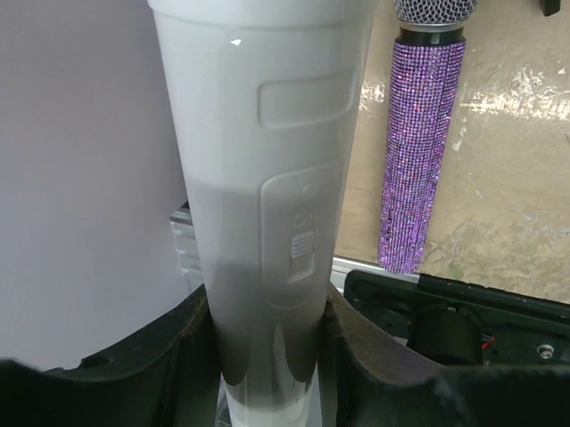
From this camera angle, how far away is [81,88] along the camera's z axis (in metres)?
0.274

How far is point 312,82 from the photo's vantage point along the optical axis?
0.197 feet

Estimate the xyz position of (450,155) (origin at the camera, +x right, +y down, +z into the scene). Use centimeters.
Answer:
(12.3, -4.3, 28.2)

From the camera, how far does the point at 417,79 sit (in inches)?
8.75

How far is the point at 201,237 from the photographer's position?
85mm

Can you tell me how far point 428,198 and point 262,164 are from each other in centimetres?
23.2

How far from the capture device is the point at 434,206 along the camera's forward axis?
0.309 meters

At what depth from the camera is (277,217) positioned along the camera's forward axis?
0.243 feet

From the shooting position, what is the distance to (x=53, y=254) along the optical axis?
27.8 cm

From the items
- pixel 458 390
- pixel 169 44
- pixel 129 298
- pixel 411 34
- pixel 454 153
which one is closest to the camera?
pixel 458 390

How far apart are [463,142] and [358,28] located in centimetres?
24.5

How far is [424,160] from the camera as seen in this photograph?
0.252m

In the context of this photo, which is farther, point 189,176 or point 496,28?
point 496,28

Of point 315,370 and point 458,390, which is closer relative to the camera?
point 458,390

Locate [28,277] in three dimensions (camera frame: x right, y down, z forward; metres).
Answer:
(-0.175, 0.044, 0.262)

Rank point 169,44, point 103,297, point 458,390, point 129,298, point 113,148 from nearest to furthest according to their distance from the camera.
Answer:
point 458,390 < point 169,44 < point 113,148 < point 103,297 < point 129,298

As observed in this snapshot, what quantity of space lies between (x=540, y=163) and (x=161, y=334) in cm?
27.9

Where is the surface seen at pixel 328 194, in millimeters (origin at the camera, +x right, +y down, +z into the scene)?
(9, -4, 77)

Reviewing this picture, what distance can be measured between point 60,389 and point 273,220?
43 mm

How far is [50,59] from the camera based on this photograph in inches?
9.75

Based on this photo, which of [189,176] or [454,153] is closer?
[189,176]

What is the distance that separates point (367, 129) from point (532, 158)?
116 millimetres

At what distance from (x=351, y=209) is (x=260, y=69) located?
0.948 feet
